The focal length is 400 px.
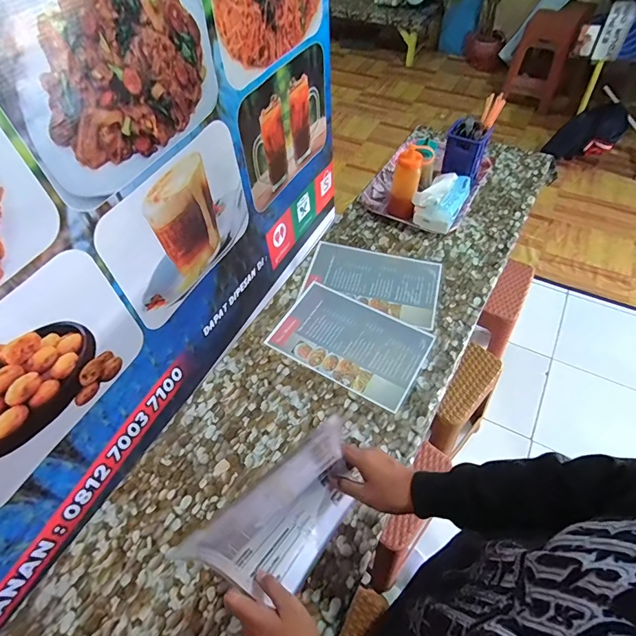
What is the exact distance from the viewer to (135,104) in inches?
35.21

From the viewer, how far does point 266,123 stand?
1.36 m

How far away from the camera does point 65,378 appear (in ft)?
3.26

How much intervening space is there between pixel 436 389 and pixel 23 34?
0.99m

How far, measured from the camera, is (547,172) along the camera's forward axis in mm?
1275

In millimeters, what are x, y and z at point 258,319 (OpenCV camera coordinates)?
(-142, 2, 957)

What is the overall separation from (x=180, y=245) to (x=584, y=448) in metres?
1.89

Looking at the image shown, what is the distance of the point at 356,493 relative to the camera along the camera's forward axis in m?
0.57

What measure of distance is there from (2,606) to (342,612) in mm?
1013

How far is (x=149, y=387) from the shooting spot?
131.5cm

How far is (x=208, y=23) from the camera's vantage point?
100.7 centimetres

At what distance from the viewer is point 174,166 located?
107.8cm

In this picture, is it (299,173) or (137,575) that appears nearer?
(137,575)

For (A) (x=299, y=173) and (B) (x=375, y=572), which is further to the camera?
(A) (x=299, y=173)

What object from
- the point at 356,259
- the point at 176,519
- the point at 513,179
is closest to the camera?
the point at 176,519

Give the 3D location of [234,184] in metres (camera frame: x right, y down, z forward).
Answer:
(-0.278, -0.446, 1.340)

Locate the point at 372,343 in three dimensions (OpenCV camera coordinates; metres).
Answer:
(0.124, 0.057, 0.912)

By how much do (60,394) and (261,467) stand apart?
1.935ft

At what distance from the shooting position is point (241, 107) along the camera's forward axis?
48.63 inches

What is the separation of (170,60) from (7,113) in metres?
0.40

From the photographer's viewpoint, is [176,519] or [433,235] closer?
[176,519]

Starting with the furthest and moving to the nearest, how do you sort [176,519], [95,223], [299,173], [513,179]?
[299,173] > [513,179] > [95,223] > [176,519]

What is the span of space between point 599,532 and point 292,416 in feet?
1.96
